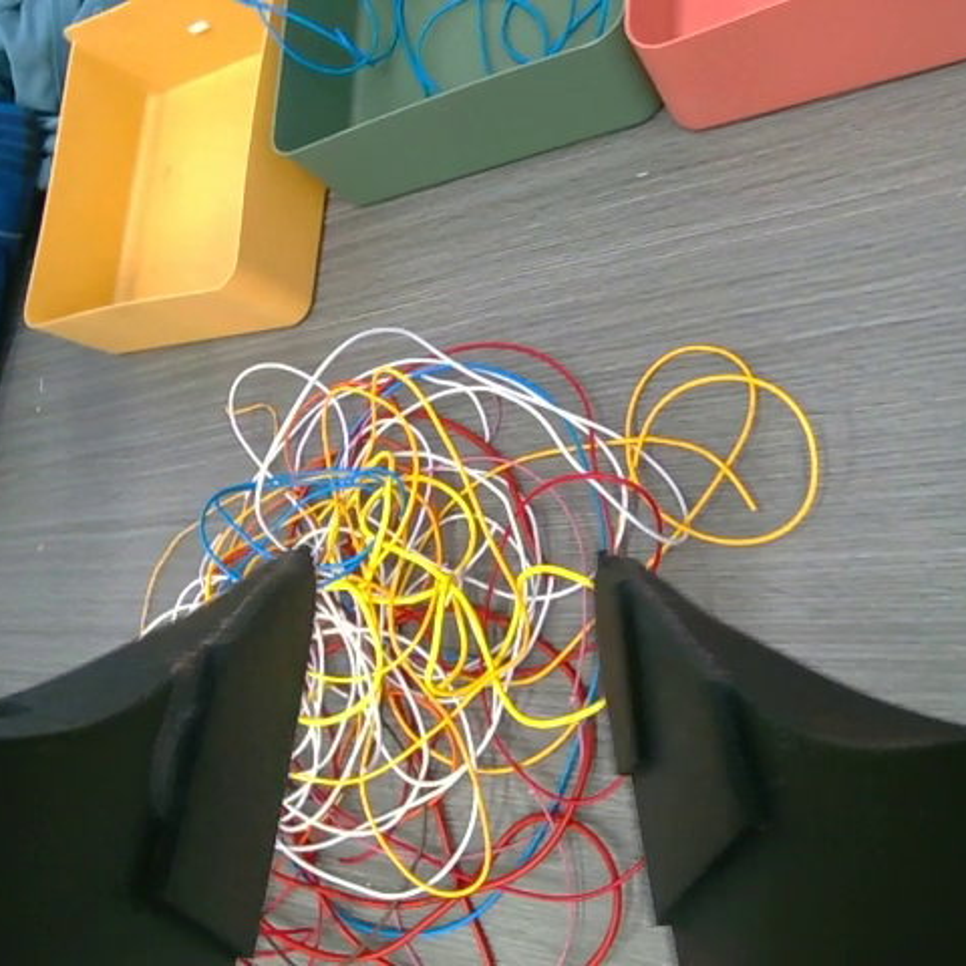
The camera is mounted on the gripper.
**Measure the sideways offset of the orange tray @ <725, 61> from the jaws. Tell me briefly.**
9.6 cm to the right, roughly.

**Identify whether the green tray @ <369, 131> is left or right of the gripper in the image. Tell me briefly.**
Left!

**If I wanted my jaws lined up with the yellow bin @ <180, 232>, how far would I slide sideways? Tell me briefly.**
Approximately 18.6 cm to the left.

**After going 40 cm forward, am I still short of the orange tray @ <725, 61>? Write 1 for yes and 0 for no.**
0

**Moving forward 10 cm along where it's aimed, does the hand stay short of the green tray @ <369, 131>? Write 1 for yes and 0 for no.**
1

**how far is the yellow bin in front of gripper along the direction its pointing
Tell me briefly.**
Roughly 36.2 cm ahead of the tips.

